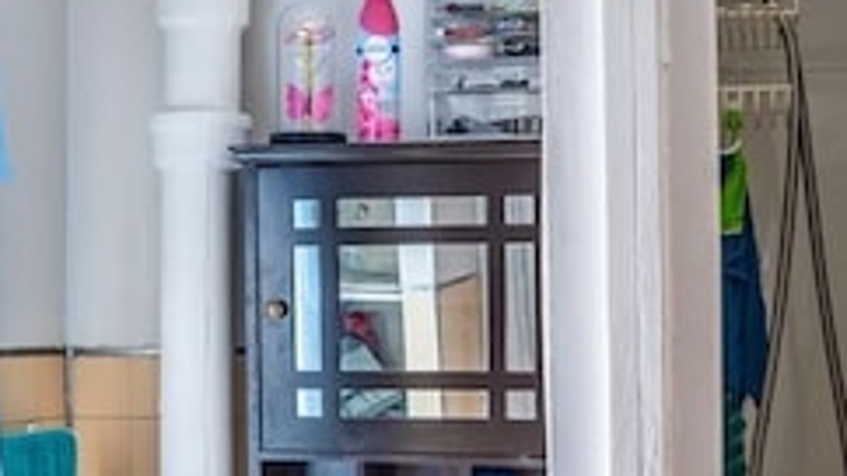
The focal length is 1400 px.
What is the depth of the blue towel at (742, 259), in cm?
161.1
